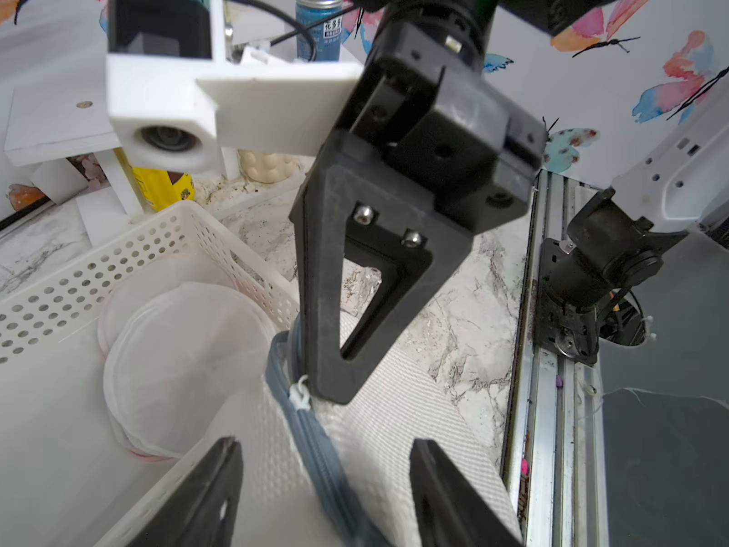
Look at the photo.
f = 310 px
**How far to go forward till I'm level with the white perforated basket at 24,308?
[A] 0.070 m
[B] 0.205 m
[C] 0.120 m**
[B]

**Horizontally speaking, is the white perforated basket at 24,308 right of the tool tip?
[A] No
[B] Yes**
[A]

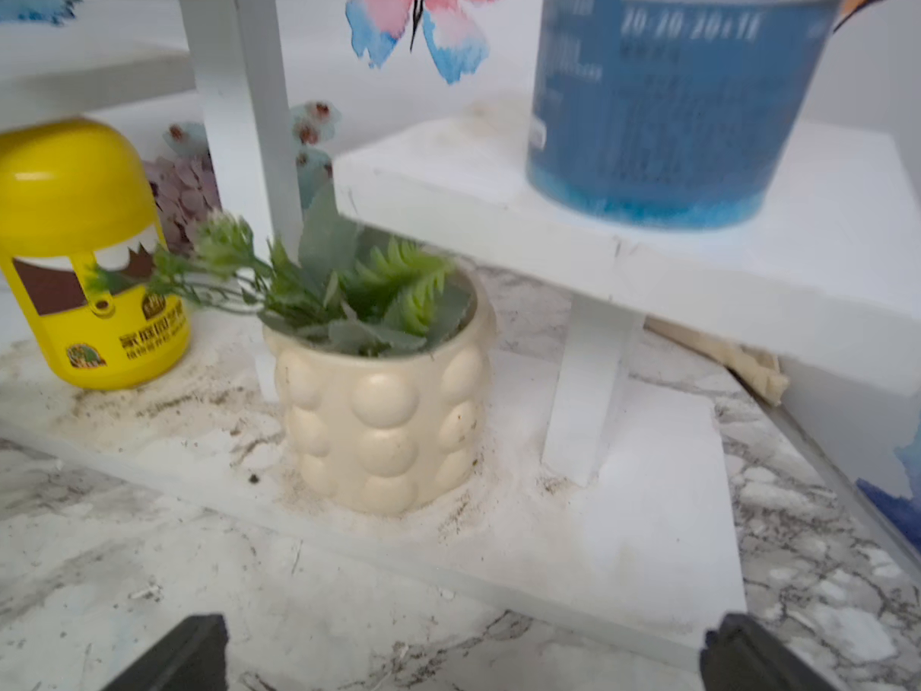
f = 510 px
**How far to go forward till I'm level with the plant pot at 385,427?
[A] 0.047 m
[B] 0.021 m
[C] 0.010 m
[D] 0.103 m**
[D]

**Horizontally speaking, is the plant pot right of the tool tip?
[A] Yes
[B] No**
[B]

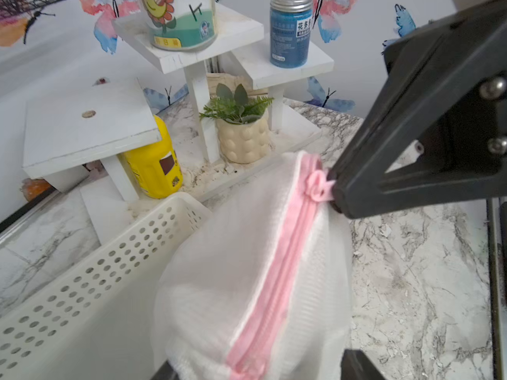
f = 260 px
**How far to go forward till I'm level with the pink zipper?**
0.006 m

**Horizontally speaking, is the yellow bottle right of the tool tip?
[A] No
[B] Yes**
[A]

